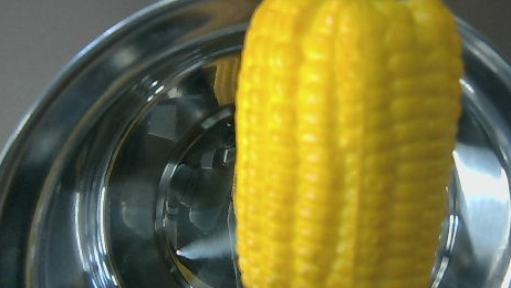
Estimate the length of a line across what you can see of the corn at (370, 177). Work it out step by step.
Real size ≈ 4.5 cm
Opposite edges: (236, 176), (448, 179)
Size in the image = √((448 - 236)² + (179 - 176)²) = 212 px
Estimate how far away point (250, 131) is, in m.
0.107
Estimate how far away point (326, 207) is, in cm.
10.3
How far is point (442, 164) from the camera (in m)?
0.105
